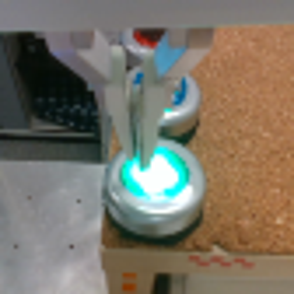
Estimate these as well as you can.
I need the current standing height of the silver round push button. 3.8 cm.
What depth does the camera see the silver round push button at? 23.0 cm.
